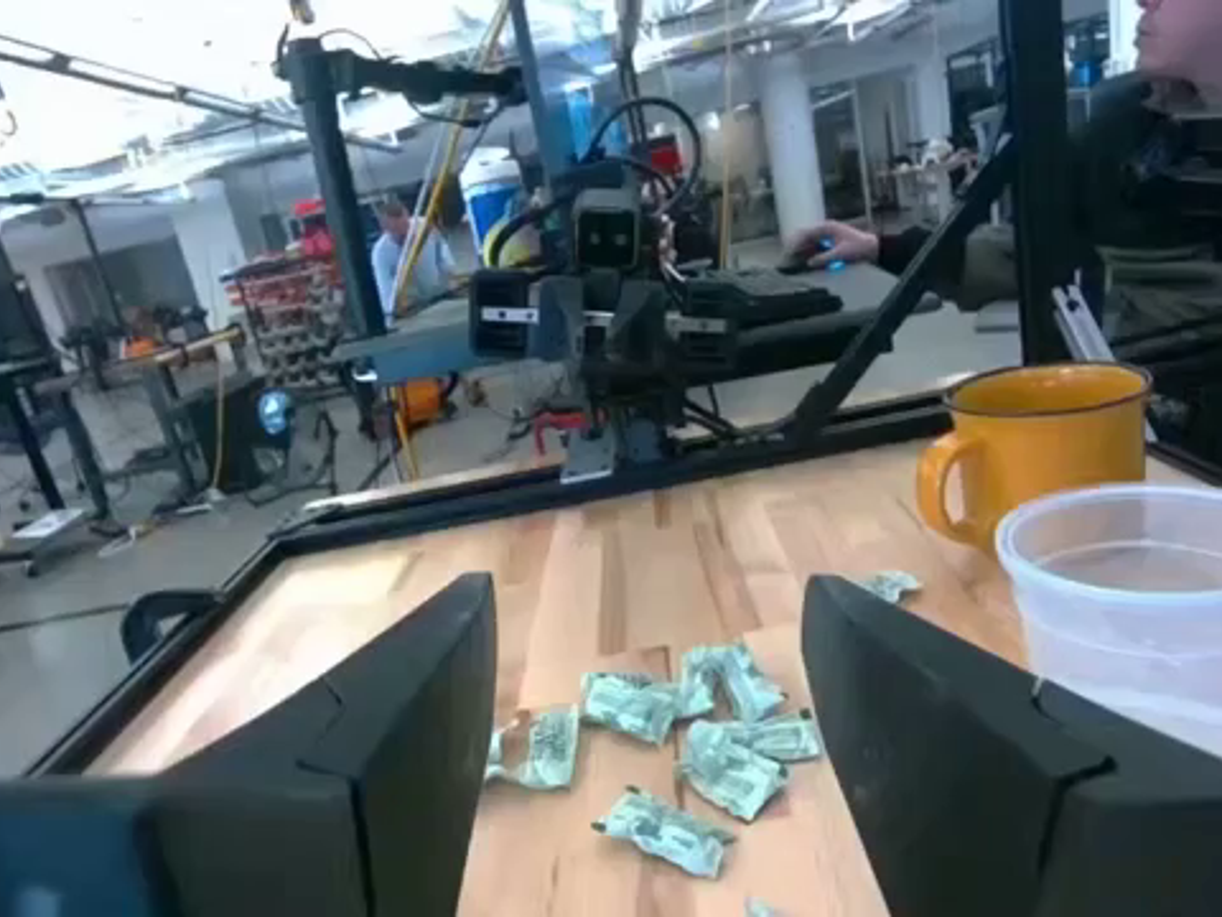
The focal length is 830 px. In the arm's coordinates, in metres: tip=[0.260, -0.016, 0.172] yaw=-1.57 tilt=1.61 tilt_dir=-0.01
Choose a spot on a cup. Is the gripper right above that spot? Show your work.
Cup: at (1042, 441)
Spot straight below the gripper: below the picture
Error right in the picture: about 0.189 m
Error up in the picture: about 0.269 m
Picture right, in the arm's axes = (cos(yaw), sin(yaw)) = (cos(-1.57), sin(-1.57)) = (0.001, -1.000)
Picture up, in the arm's axes = (-sin(yaw), cos(yaw)) = (1.000, 0.001)
Move = error right * picture right + error up * picture up = 0.189 * (0.001, -1.000) + 0.269 * (1.000, 0.001) = (0.269, -0.189) m
New position = tip + move = (0.260, -0.016) + (0.269, -0.189) = (0.529, -0.205) m
Length of the move = sqrt(0.269^2 + (-0.189)^2) = 0.329 m
Lined up (within 0.02 m)? 0.329 >= 0.02, so no
